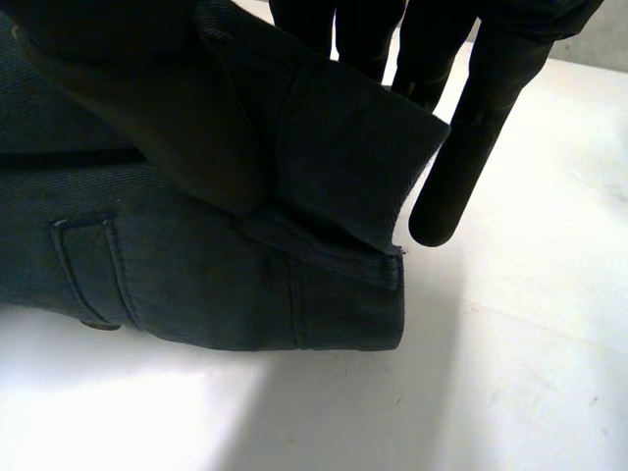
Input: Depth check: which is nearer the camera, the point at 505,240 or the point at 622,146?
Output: the point at 505,240
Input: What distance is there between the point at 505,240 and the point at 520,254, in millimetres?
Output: 13 millimeters
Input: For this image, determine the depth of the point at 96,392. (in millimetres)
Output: 160 millimeters
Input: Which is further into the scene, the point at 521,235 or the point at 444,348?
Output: the point at 521,235
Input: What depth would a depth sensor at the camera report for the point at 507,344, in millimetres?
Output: 190 millimeters
